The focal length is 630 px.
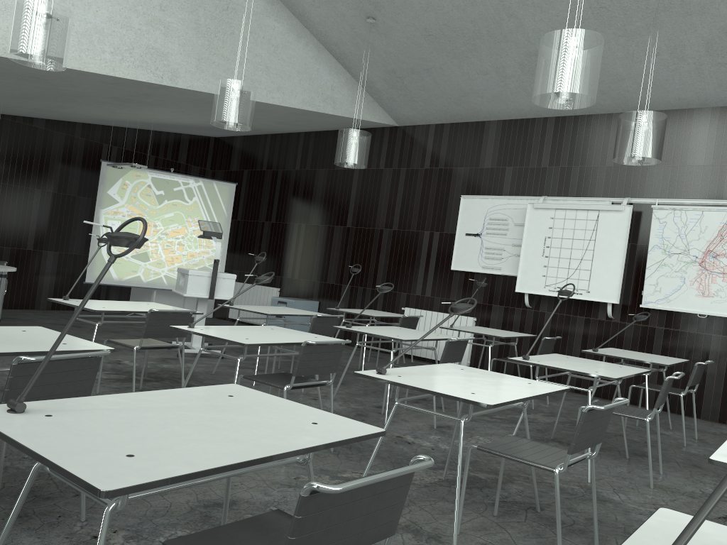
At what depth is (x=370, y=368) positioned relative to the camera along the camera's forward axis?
24.1ft

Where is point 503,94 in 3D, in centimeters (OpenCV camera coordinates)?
(167, -214, 755)

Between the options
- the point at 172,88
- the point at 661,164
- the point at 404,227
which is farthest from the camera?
the point at 404,227

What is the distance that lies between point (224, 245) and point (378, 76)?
3758 millimetres

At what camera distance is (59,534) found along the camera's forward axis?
2395 millimetres

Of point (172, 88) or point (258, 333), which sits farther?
point (172, 88)

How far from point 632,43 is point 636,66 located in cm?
35

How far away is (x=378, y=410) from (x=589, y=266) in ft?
10.7

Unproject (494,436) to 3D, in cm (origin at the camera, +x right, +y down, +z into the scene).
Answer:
(99, 123, 474)

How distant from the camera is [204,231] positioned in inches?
268

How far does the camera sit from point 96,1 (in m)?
5.44

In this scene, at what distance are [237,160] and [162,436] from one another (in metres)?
10.00

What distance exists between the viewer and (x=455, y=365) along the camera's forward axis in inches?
139

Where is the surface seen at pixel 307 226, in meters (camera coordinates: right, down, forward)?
(-0.88, -0.73, 9.93)

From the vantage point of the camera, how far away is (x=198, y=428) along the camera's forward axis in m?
1.66

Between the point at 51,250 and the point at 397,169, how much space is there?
5.24 m

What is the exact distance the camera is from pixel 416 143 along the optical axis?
8.86 metres

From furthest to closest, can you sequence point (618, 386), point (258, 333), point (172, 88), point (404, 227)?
point (404, 227), point (172, 88), point (618, 386), point (258, 333)

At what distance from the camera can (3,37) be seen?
487cm

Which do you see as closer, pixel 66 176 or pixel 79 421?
pixel 79 421

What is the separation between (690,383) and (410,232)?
4.38 metres

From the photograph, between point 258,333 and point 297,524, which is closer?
point 297,524

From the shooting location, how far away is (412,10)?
662cm
